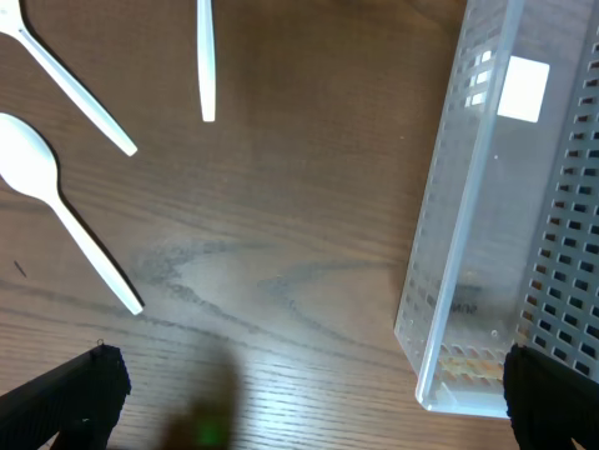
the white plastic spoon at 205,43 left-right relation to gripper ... left
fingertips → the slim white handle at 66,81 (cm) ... 28
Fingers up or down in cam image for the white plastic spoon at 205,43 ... up
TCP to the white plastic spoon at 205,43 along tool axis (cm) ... 24
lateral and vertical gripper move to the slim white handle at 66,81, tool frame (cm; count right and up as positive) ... -17, 4
